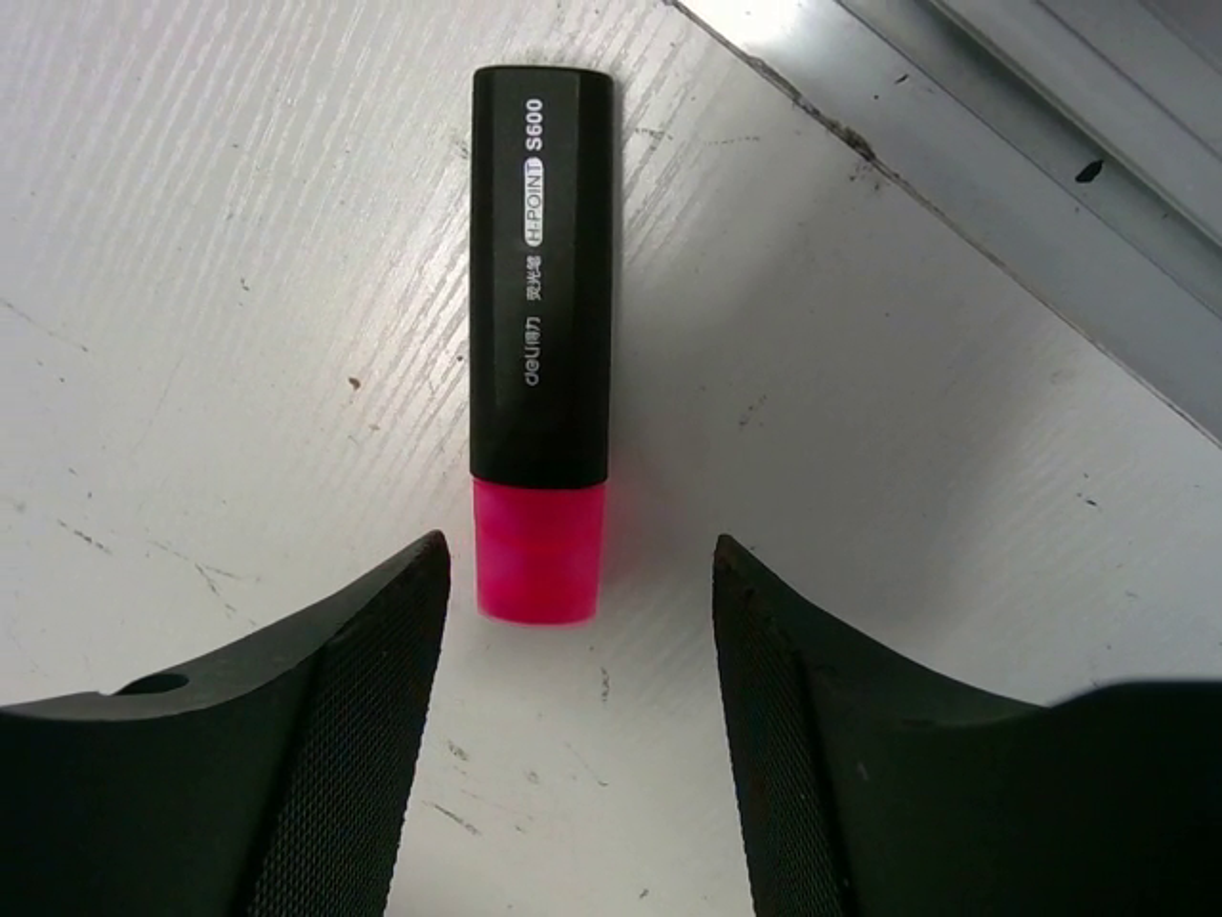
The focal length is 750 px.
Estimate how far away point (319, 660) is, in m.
0.087
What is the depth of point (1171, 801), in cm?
3.3
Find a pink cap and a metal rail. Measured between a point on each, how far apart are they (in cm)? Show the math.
Pink cap: pixel (539, 553), depth ~ 15.0 cm
Metal rail: pixel (1032, 155), depth ~ 13.7 cm
Difference across the image ~ 11.9 cm
Depth difference = 15.0 - 13.7 = 1.3 cm
Total distance = sqrt(difference across the image**2 + depth difference**2) = sqrt(11.9**2 + 1.3**2) = 12.0 cm
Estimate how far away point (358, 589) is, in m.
0.114
